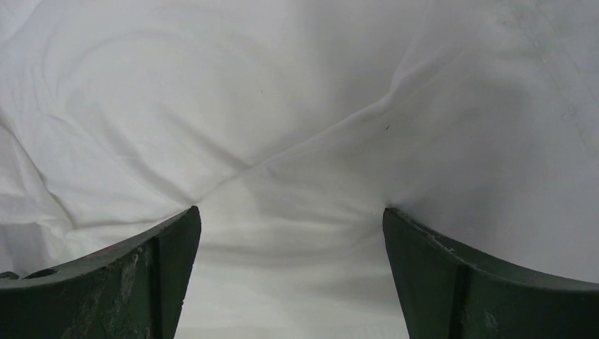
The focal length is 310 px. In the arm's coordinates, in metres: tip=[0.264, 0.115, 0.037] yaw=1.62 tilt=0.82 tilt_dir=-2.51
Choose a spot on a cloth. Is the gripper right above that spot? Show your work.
Cloth: pixel (289, 226)
Going straight down, the gripper lands at: (314, 200)
Error right in the picture ≈ -0.017 m
Error up in the picture ≈ -0.019 m
Picture right, in the arm's axes = (cos(yaw), sin(yaw)) = (cos(1.62), sin(1.62)) = (-0.049, 0.999)
Picture up, in the arm's axes = (-sin(yaw), cos(yaw)) = (-0.999, -0.049)
Move = error right × picture right + error up × picture up = -0.017 × (-0.049, 0.999) + (-0.019) × (-0.999, -0.049) = (0.020, -0.016) m
Target = tip + move = (0.264, 0.115) + (0.020, -0.016) = (0.284, 0.099) m
Distance to move = √(0.020² + (-0.016)²) = 0.026 m
Lined up (within 0.02 m)? 0.026 ≥ 0.02, so no
